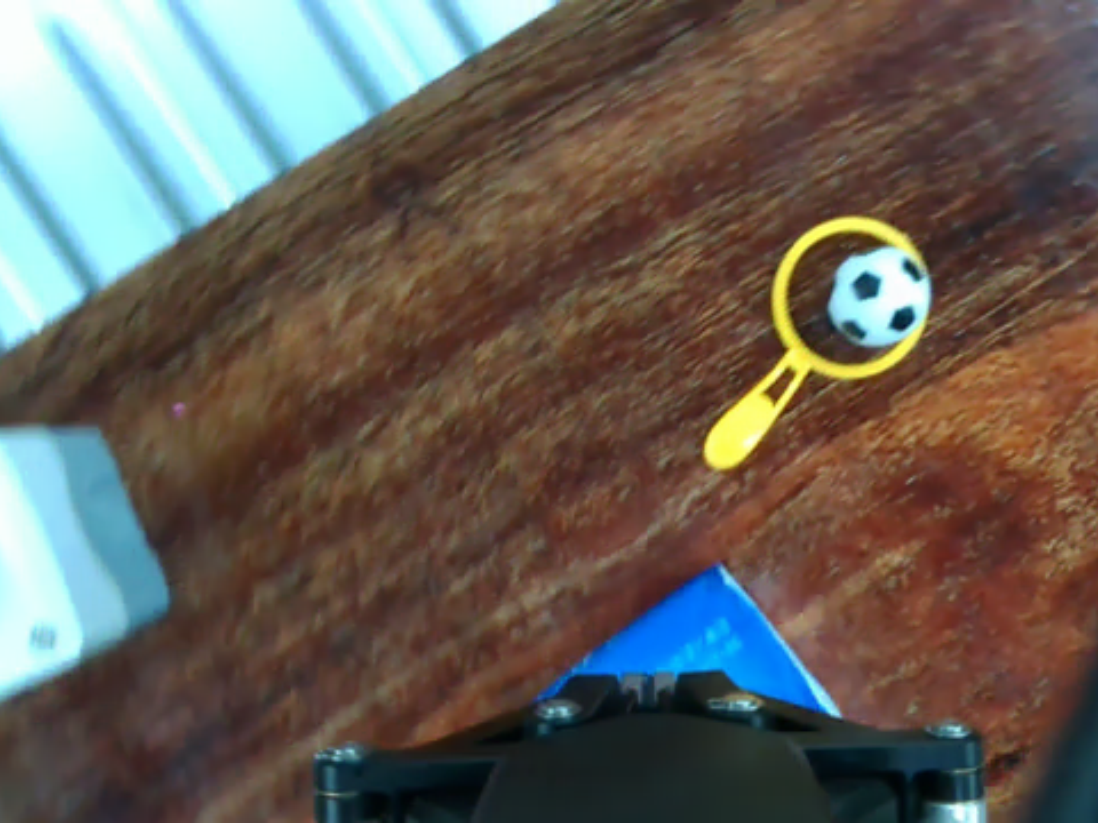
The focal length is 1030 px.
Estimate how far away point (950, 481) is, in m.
0.402
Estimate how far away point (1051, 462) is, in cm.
40.6
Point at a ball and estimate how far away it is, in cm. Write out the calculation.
Pixel: (884, 284)
Endpoints: (831, 297), (929, 297)
Apparent size = 929 - 831 = 98 px
Actual size ~ 3.4 cm
Distance from the camera = focal length * actual size / apparent size = 1030 * 3.4 / 98 = 35.7 cm
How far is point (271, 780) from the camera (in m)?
0.382
